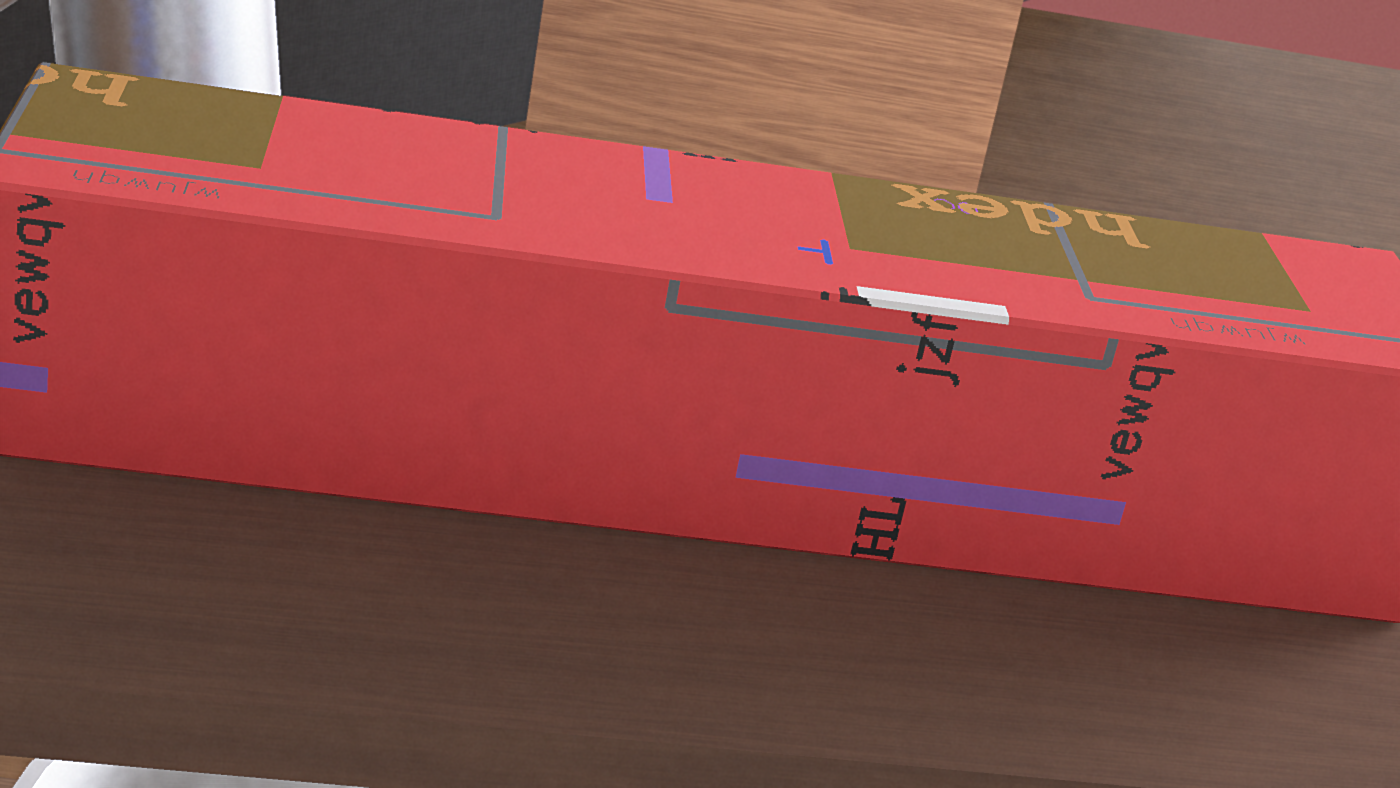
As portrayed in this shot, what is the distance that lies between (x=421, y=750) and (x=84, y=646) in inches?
1.69

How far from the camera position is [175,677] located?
0.278 metres

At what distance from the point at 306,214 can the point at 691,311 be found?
0.052 m

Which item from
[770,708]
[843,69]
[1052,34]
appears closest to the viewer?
[770,708]

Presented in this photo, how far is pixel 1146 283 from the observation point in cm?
32.9

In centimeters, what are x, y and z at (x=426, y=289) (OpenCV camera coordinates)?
(-3.6, -1.4, 30.4)

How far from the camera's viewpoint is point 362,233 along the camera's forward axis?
0.301 m

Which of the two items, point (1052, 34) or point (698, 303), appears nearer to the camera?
point (698, 303)

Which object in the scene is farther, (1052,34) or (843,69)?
(1052,34)

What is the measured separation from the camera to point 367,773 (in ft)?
0.924

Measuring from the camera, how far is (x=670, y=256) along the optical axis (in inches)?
12.19

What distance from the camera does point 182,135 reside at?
1.041ft

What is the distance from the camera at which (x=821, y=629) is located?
31.1 cm

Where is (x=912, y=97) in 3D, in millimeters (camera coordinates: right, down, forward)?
(177, -247, 1916)

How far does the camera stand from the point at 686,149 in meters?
1.939

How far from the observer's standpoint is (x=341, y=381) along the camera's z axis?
12.21 inches

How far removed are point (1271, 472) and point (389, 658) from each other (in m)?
0.126

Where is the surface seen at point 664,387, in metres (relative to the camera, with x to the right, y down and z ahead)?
(-0.005, -0.001, 0.313)

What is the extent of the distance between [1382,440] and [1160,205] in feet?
12.998

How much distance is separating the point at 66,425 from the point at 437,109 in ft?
11.792

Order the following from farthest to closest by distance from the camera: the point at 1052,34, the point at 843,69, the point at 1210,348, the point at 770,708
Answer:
the point at 1052,34, the point at 843,69, the point at 1210,348, the point at 770,708

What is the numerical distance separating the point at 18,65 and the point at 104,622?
305.7cm

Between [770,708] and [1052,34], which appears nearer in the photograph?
[770,708]
